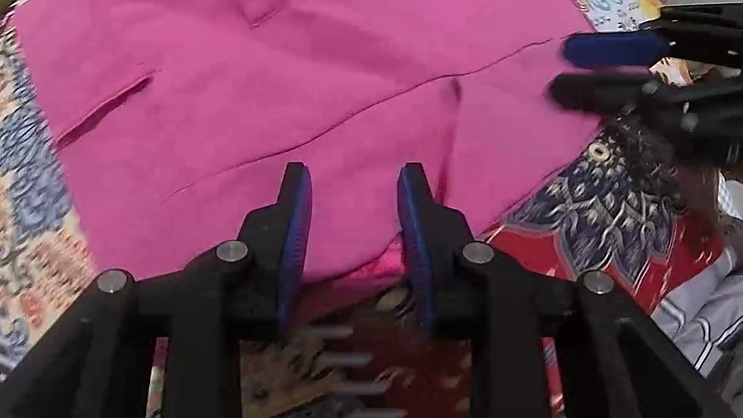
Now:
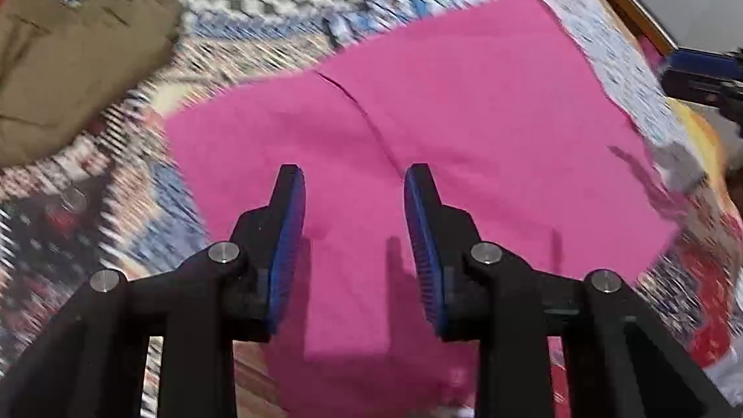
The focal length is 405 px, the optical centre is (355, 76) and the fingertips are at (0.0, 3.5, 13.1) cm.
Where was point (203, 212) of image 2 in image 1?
[40, 91]
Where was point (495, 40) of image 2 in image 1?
out of view
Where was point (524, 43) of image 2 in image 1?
out of view
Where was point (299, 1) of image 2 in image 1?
out of view
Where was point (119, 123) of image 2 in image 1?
out of view
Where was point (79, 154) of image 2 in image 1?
out of view
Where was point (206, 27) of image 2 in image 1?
out of view
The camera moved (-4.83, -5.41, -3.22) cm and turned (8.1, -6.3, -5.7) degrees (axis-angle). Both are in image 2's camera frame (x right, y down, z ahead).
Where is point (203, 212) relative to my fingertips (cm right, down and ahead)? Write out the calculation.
Same point in image 1: (40, 91)
Lens distortion: too large to triangulate
Depth ≈ 17.7 cm
Right of the camera ≈ -7.3 cm
Down from the camera ≈ 6.6 cm
From the fingertips = (right, down, depth) − fingertips = (-7.3, 6.6, 17.7) − (0.0, 3.5, 13.1) = (-7.3, 3.1, 4.6) cm
Between the fingers? no
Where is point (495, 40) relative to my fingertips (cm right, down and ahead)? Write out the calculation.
Same point in image 1: out of view, so can't triangulate
Depth ≈ 32.3 cm
Right of the camera ≈ 11.7 cm
Down from the camera ≈ -3.0 cm
From the fingertips = (right, down, depth) − fingertips = (11.7, -3.0, 32.3) − (0.0, 3.5, 13.1) = (11.7, -6.5, 19.2) cm
Between the fingers? no
